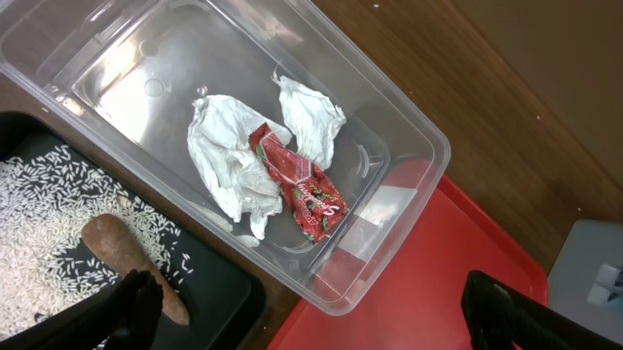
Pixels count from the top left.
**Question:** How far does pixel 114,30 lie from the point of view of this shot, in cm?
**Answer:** Seen from the camera, pixel 114,30 lies at a depth of 30.4 cm.

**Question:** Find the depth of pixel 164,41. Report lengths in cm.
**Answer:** From the viewpoint of this photo, pixel 164,41 is 31.8 cm away.

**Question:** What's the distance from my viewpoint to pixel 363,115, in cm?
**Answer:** In this image, the depth of pixel 363,115 is roughly 34.5 cm.

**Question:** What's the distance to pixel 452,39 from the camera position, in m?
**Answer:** Pixel 452,39 appears at a camera distance of 0.424 m.

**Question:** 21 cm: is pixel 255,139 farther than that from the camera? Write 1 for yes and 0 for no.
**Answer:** 1

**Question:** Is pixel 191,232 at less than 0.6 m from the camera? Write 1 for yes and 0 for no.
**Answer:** 1

